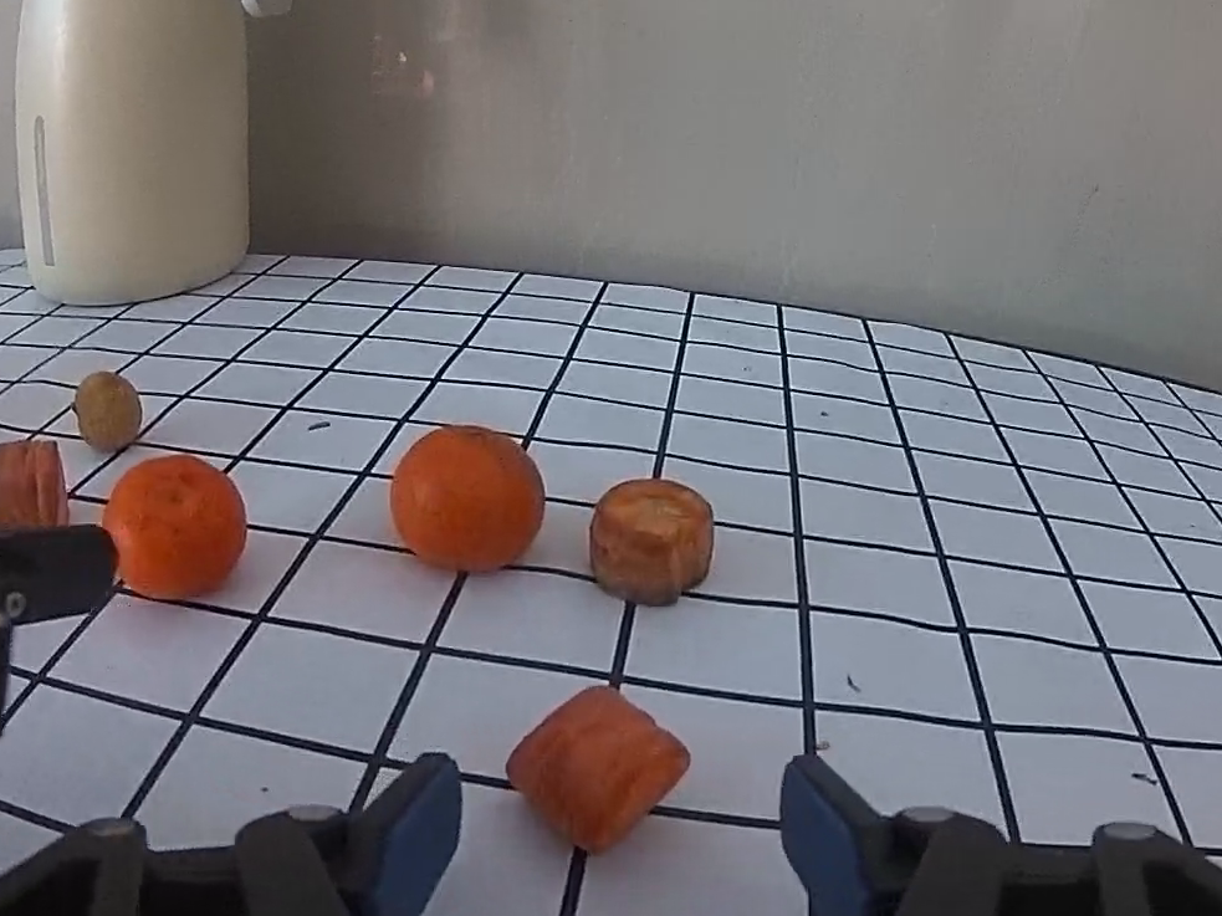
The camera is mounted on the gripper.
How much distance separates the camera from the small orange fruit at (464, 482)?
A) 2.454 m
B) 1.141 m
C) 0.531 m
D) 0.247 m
D
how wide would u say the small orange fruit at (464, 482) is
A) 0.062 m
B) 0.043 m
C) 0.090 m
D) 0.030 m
B
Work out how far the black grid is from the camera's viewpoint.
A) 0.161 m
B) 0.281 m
B
